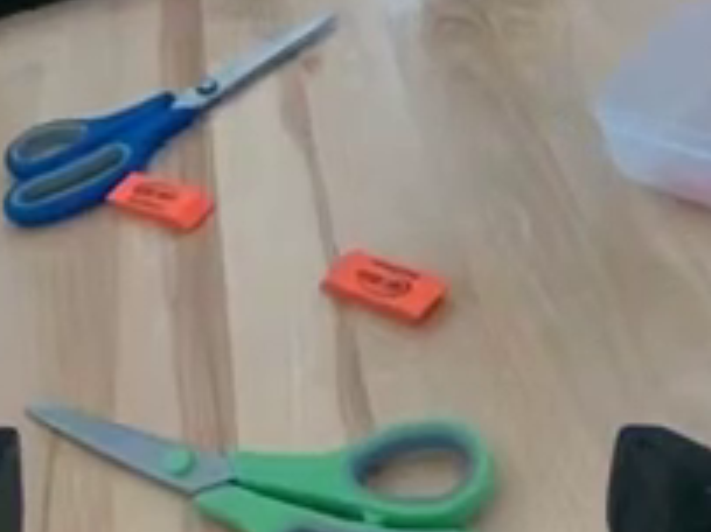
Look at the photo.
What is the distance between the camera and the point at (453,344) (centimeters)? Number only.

41

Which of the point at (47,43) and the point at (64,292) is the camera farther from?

point at (47,43)

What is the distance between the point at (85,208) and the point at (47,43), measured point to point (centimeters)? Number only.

18

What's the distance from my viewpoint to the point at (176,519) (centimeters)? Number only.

37

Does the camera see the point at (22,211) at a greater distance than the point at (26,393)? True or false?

true

